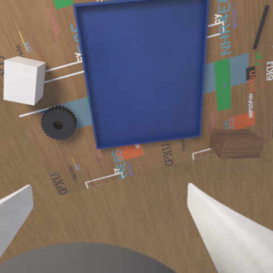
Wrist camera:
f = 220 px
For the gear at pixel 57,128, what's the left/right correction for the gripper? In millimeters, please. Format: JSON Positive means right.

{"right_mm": -99}

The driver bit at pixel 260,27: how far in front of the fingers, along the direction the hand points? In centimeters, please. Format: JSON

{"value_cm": 23}

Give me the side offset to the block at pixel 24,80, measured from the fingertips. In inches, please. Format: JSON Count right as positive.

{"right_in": -5}

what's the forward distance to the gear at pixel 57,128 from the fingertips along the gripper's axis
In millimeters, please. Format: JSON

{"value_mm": 222}

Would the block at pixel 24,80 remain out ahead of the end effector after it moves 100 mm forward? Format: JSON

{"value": true}

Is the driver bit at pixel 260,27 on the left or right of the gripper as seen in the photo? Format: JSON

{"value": "right"}

